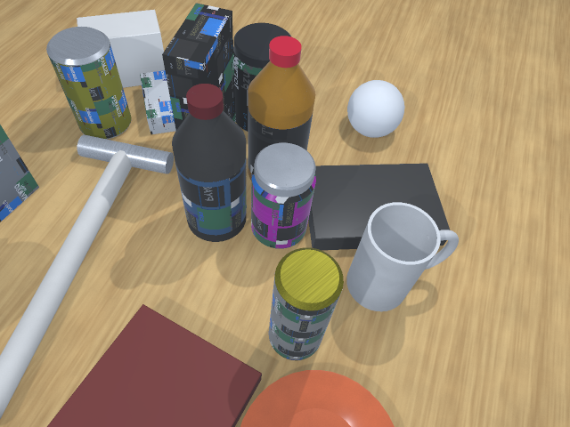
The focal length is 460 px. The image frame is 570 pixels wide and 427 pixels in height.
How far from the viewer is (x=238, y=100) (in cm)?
57.0

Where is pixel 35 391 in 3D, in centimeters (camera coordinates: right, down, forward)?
(-22.5, 16.1, 41.3)

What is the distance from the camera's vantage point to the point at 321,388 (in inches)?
16.54

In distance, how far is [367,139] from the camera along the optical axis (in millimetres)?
616

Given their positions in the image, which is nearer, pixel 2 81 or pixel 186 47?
pixel 186 47

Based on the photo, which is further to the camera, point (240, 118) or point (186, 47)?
point (240, 118)

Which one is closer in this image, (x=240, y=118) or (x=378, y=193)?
(x=378, y=193)

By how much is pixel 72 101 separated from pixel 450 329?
0.49 metres

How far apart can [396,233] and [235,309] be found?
18.2 cm

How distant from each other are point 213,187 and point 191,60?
4.55 inches

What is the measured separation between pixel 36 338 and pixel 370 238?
1.046 feet

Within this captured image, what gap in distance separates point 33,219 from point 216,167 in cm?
24.9

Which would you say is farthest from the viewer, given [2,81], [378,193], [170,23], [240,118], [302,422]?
[170,23]

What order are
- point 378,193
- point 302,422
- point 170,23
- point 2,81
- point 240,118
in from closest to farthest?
1. point 302,422
2. point 378,193
3. point 240,118
4. point 2,81
5. point 170,23

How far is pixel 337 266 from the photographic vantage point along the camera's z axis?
1.162 feet

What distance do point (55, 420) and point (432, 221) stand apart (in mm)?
366

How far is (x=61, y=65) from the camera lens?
0.49 m

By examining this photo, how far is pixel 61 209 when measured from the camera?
522 millimetres

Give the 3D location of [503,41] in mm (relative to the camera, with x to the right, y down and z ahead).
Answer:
(364, -287, 763)

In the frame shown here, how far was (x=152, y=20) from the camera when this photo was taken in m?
0.60

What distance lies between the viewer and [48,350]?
1.425 feet

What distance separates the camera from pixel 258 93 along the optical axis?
1.480 ft

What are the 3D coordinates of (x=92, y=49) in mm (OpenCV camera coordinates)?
(-209, -178, 495)
